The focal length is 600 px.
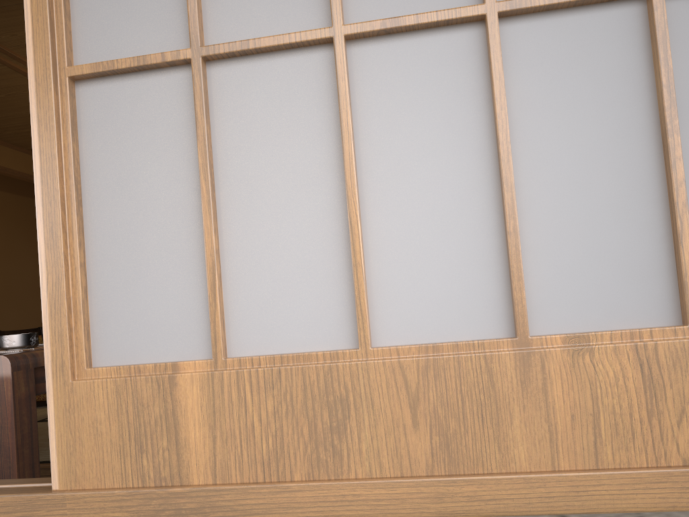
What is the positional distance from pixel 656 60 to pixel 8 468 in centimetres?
134

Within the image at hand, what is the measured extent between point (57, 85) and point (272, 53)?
329 centimetres

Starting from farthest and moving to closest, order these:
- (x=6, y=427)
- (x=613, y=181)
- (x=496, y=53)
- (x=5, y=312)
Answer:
(x=5, y=312), (x=613, y=181), (x=6, y=427), (x=496, y=53)

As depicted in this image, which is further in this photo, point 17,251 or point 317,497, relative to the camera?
point 17,251

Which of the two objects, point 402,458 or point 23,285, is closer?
point 402,458

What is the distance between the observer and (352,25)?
0.53 metres

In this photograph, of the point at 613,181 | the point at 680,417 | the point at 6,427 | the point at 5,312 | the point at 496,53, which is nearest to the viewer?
the point at 680,417

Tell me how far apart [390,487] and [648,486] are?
0.66 ft

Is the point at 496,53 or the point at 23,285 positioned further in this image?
the point at 23,285

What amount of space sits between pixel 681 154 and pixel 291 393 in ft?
1.24

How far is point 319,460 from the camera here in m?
0.51

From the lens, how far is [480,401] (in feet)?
1.61

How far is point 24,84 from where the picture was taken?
4.81 metres

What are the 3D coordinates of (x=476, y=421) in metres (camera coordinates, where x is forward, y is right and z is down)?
(0.49, 0.11, 0.12)

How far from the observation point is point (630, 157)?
3.40 m

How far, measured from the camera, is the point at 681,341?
0.47 meters

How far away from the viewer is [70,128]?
1.85 ft

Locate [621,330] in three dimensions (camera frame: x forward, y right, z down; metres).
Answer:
(0.48, 0.22, 0.05)

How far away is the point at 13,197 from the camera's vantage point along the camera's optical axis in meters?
7.52

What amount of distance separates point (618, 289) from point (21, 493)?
335 centimetres

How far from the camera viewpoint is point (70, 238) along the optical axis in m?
0.56

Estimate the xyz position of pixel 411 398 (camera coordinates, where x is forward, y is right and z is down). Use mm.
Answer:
(499, 56, 107)

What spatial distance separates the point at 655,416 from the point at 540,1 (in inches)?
13.9
